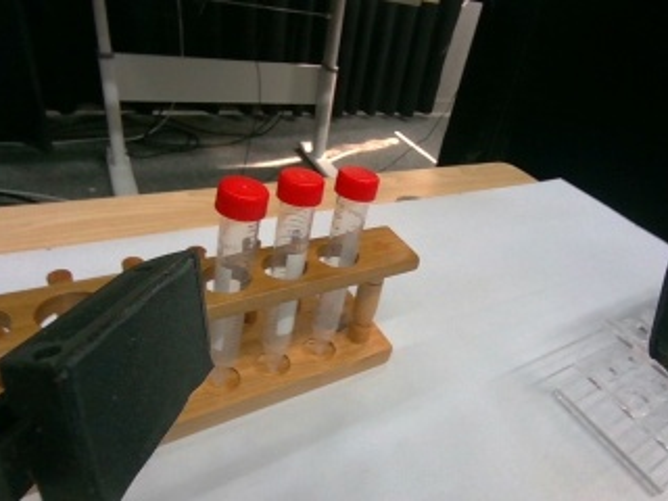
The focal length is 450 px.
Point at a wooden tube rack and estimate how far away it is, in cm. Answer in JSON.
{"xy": [7, 318], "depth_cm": 16.6}
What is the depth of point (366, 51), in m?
2.205
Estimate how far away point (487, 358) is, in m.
0.323
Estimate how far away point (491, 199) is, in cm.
54.3
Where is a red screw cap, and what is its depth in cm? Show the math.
Position in the image: (243, 193)
Edges: (218, 194), (266, 202)
Apparent span = sqrt((266 - 218)^2 + (202 - 194)^2) = 49 px
True span ≈ 1.9 cm
Depth = focal length * true span / apparent span = 450 * 1.9 / 49 = 17.4 cm
